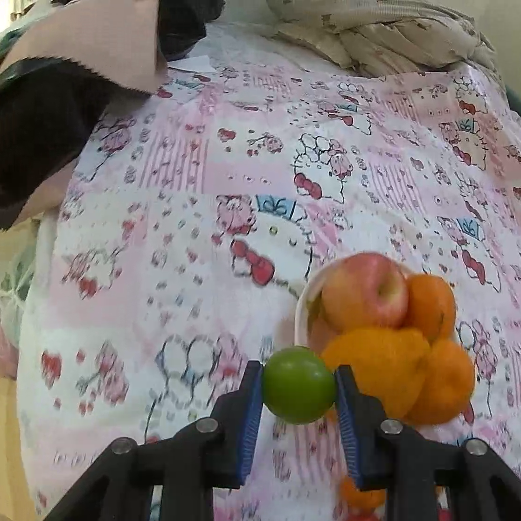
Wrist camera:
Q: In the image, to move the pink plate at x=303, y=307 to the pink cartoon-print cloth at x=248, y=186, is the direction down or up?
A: up
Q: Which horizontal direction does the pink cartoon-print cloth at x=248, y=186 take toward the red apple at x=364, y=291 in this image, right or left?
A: right
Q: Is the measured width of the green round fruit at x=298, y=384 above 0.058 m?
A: no
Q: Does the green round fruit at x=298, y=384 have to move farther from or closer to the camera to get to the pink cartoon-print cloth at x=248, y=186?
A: farther
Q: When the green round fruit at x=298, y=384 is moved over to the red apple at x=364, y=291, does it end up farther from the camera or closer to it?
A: farther
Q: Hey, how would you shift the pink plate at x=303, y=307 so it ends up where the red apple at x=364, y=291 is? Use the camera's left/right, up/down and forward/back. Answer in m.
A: 0.051 m to the right, then 0.015 m up, then 0.031 m back
